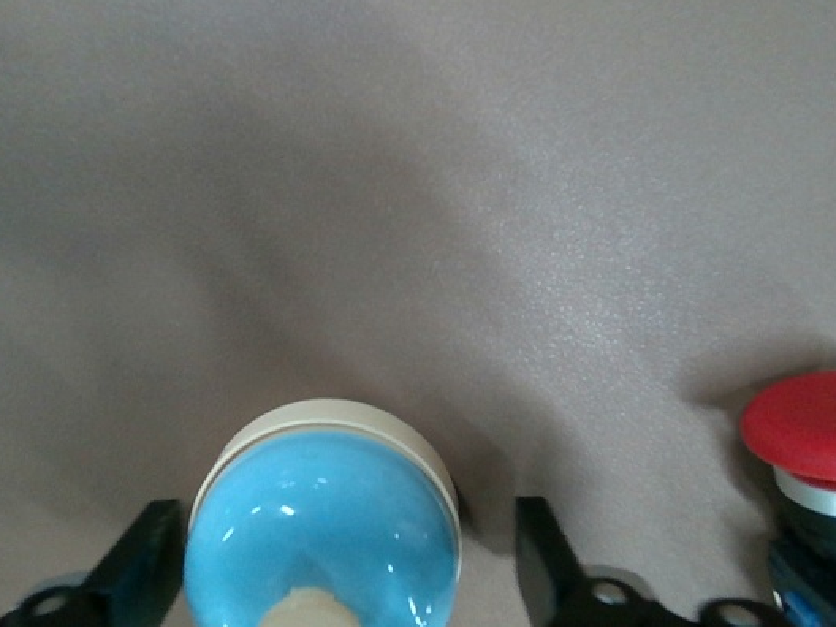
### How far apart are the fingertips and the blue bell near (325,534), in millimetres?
It measures 50 mm.

